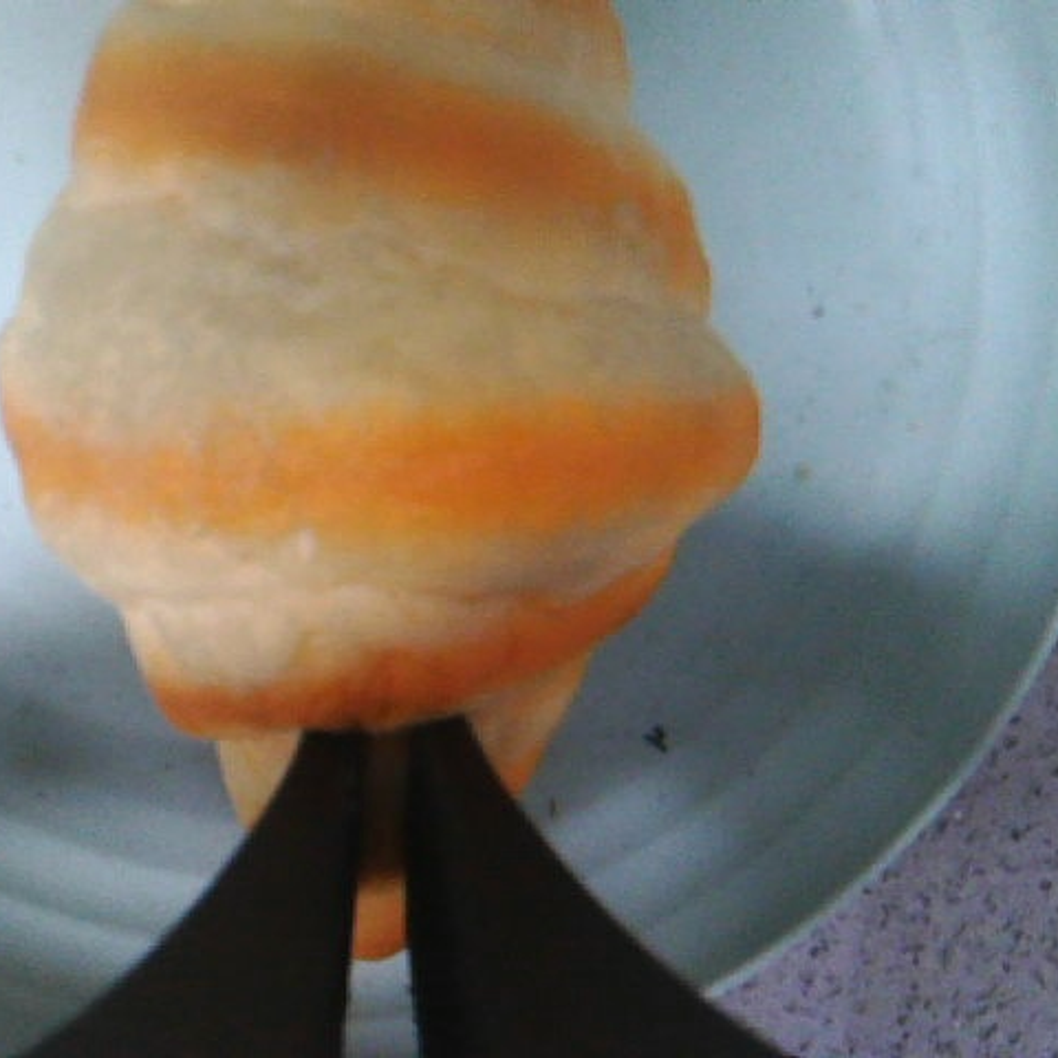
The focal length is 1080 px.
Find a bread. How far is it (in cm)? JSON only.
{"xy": [378, 406], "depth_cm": 10.9}
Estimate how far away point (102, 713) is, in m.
0.146
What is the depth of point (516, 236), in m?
0.120
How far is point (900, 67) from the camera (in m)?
0.153
